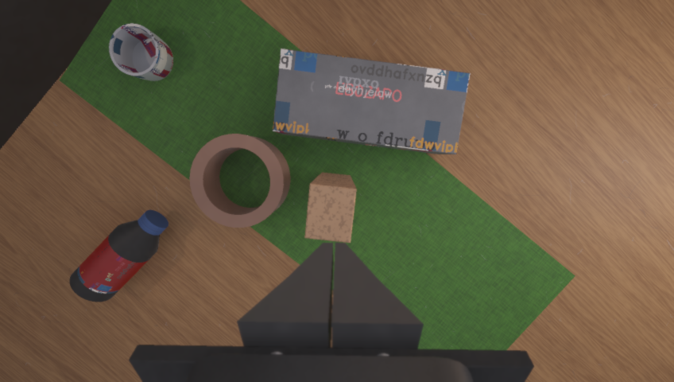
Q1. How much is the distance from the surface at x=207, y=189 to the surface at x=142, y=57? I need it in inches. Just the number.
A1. 7.2

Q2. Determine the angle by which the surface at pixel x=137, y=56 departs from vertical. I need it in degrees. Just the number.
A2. 90

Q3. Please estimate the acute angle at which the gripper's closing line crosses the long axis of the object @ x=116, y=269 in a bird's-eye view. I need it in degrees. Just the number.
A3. 45

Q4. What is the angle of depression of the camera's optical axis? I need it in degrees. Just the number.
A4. 83

